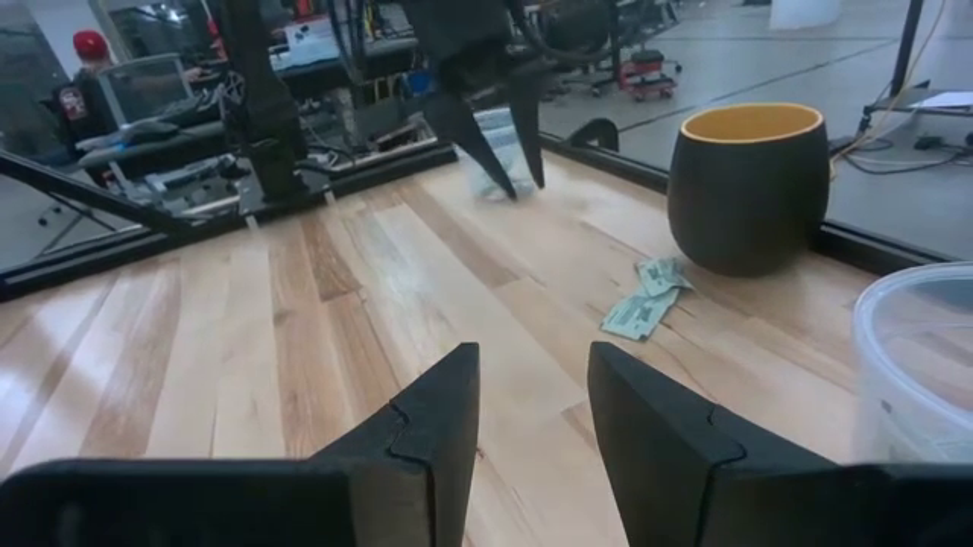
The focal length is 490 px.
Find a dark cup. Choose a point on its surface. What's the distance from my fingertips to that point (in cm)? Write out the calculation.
Where the fingertips would meet: at (536, 360), depth ≈ 10.9 cm
Dark cup: at (751, 167), depth ≈ 30.8 cm
Ahead = object depth - fingertip depth = 30.8 - 10.9 = 19.9 cm
Right of the fingertips ≈ 15.5 cm
Down from the fingertips ≈ -8.7 cm
Straight-line distance = √(ahead² + right² + down²) = √(19.9² + 15.5² + (-8.7)²) = 26.7 cm
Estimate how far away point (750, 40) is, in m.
4.66
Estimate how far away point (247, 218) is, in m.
0.66
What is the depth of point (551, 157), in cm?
69.4
